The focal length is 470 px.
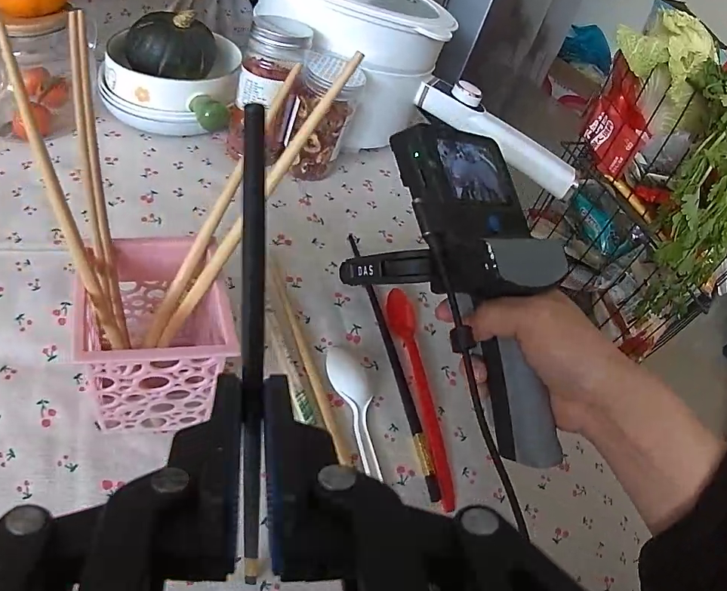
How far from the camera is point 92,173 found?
0.190m

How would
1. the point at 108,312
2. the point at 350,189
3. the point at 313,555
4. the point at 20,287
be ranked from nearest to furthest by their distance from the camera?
the point at 313,555
the point at 108,312
the point at 20,287
the point at 350,189

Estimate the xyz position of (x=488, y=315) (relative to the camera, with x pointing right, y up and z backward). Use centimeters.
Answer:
(7.0, -1.2, -25.2)

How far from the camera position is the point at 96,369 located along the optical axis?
0.602 feet

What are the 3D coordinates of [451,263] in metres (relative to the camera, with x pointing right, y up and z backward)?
(0.049, 0.017, -0.251)

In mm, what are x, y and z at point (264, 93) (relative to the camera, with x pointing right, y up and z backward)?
(-83, 183, -386)

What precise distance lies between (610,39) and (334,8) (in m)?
2.583

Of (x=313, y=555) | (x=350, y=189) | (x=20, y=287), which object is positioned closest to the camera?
(x=313, y=555)

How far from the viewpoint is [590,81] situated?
2.208 metres

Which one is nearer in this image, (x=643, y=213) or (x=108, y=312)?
(x=108, y=312)

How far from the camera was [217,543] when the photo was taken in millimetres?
66

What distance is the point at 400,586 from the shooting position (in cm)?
5.7

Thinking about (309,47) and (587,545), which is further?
(309,47)

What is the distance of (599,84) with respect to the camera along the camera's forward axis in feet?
7.225

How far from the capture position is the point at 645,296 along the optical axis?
486 mm

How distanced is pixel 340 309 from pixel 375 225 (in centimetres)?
12.0

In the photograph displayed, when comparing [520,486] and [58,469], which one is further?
[520,486]

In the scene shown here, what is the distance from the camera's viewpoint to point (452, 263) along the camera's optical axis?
0.250 meters

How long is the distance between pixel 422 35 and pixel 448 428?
0.360 m

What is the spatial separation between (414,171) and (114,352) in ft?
0.639

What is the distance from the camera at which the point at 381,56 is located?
1.371 feet

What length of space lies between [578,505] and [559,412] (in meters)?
0.148
